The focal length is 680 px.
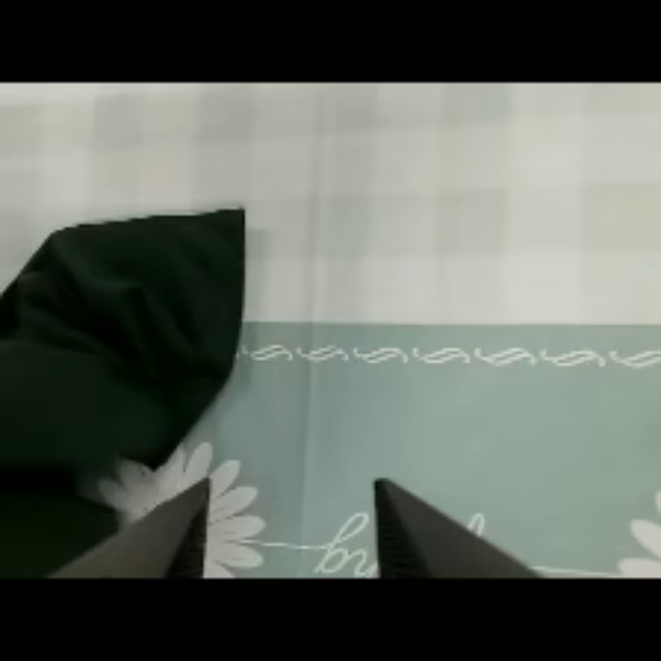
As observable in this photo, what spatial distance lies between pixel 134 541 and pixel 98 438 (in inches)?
11.16

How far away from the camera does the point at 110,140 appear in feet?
1.530

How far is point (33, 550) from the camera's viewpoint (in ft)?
1.358

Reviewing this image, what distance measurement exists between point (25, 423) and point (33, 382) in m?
0.026

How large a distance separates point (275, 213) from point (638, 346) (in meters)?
0.222

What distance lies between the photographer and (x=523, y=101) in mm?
389

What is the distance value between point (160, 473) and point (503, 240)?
9.83 inches

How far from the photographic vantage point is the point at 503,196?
38.6cm

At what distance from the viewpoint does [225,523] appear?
413mm

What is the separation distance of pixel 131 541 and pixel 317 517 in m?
0.261

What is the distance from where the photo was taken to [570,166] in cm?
37.6

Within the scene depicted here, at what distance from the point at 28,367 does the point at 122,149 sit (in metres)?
0.164

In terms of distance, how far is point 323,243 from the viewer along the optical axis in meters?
0.416

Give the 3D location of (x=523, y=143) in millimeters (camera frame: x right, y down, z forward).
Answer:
(135, -128, 386)

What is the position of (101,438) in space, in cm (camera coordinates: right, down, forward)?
(-11.4, 4.3, 41.7)

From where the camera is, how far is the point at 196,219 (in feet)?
1.438

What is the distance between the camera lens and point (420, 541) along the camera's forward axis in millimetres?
151

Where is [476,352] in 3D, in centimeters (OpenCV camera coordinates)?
(10.6, -0.9, 38.0)
